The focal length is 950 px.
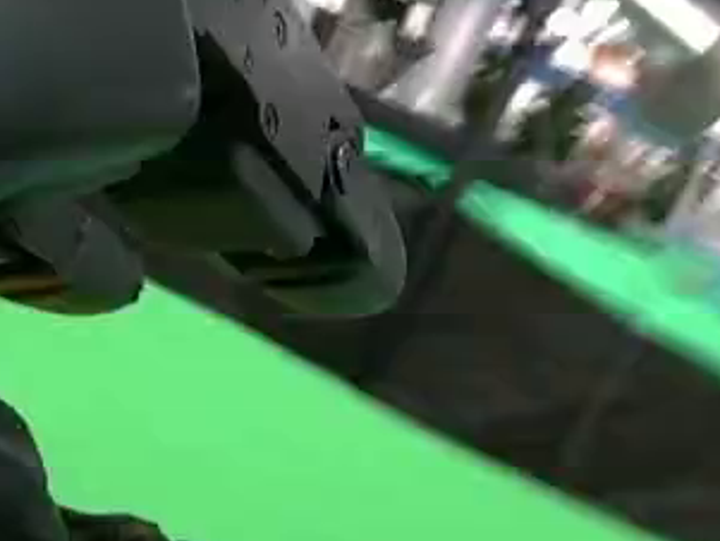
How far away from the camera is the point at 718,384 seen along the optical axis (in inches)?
40.05

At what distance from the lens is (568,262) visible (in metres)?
1.059

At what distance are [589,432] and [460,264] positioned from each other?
9.00 inches

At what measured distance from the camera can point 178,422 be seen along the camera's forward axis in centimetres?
44.5

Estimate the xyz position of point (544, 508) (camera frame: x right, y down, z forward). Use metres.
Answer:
(0.104, 0.136, 0.545)

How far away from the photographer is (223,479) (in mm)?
410

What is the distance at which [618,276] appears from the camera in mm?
1097

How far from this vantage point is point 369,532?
16.64 inches

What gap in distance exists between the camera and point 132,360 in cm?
49.5

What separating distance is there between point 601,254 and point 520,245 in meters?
0.172

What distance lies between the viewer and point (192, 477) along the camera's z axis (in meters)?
0.400

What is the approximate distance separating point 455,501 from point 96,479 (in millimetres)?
212

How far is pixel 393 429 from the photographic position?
56.7 cm

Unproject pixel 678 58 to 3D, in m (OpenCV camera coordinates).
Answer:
(0.510, -0.340, 1.681)

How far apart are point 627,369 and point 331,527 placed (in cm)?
68.6

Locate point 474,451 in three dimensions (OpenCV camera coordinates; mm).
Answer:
(128, 206, 1082)
